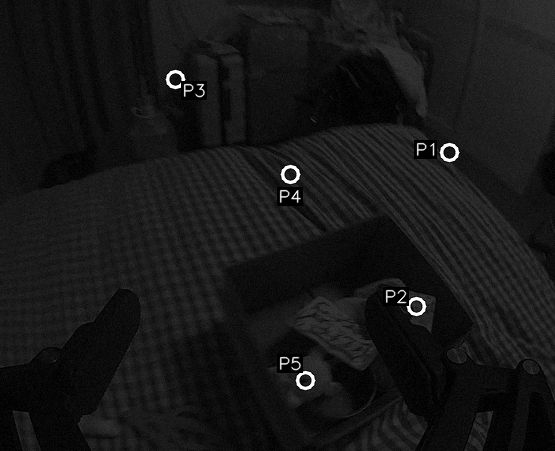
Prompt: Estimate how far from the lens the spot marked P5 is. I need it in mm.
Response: 257

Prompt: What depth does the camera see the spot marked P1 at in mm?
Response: 2118

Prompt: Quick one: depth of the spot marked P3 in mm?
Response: 1829

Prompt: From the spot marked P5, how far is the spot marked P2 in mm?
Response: 139

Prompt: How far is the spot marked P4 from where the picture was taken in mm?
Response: 569

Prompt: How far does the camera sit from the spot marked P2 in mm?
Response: 294

